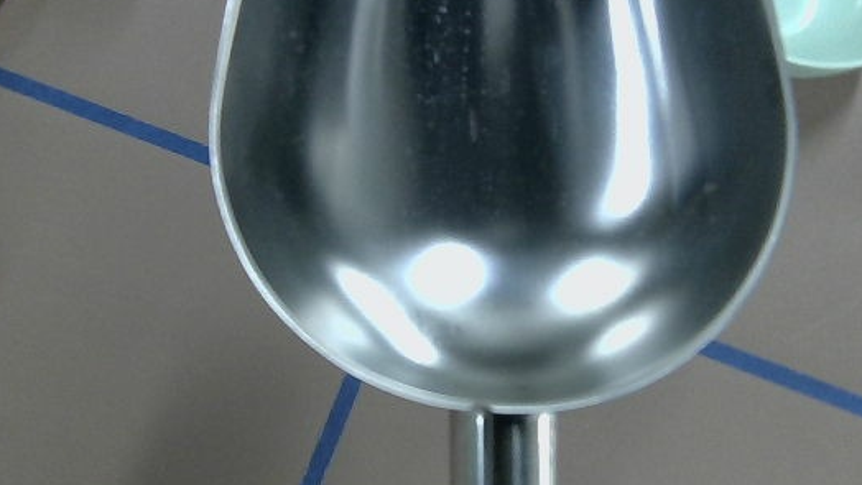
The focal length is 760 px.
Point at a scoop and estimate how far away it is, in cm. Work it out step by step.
Location: (502, 124)
Opposite edges: (237, 251), (765, 251)
Apparent size = 765 - 237 = 528 px
True size ≈ 9.8 cm
Depth = focal length × true size / apparent size = 760 × 9.8 / 528 = 14.1 cm
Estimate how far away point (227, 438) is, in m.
0.379
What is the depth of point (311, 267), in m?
0.141
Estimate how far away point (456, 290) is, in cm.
13.9
